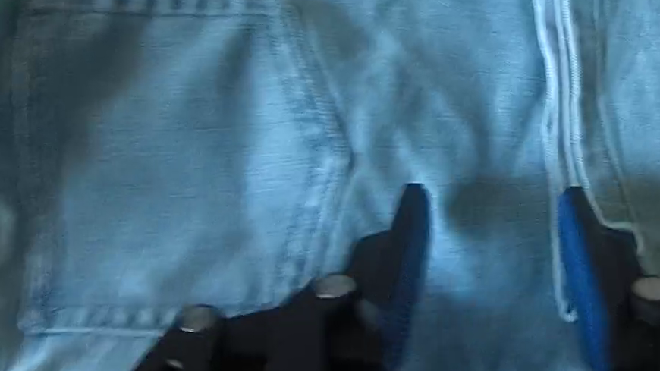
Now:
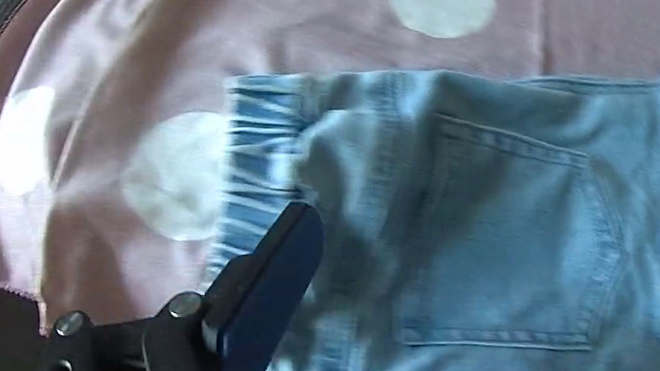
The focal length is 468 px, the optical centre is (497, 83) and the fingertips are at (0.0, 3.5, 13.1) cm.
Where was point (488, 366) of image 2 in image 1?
out of view
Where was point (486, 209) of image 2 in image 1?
[115, 110]
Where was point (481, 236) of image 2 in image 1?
[113, 153]
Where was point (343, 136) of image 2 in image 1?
out of view
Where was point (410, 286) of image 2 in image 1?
[37, 243]
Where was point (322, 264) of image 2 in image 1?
out of view
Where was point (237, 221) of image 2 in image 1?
out of view
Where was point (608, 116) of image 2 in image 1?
out of view
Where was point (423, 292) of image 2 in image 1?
[54, 249]
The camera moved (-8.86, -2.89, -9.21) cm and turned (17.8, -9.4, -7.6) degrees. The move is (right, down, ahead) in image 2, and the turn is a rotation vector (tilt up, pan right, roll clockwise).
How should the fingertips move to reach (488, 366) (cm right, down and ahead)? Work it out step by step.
Match in image 1: out of view, so can't triangulate
Depth: about 15.2 cm
Right of the camera: about -0.4 cm
Down from the camera: about 10.6 cm
Offset = (right, down, depth) - fingertips = (-0.4, 10.6, 15.2) - (0.0, 3.5, 13.1) = (-0.4, 7.1, 2.1) cm
Between the fingers? no
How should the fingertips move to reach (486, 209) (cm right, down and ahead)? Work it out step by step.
Match in image 1: (115, 110)
Lens distortion: too large to triangulate
Depth: about 20.1 cm
Right of the camera: about -0.5 cm
Down from the camera: about 5.6 cm
Offset = (right, down, depth) - fingertips = (-0.5, 5.6, 20.1) - (0.0, 3.5, 13.1) = (-0.5, 2.1, 7.0) cm
Between the fingers? no
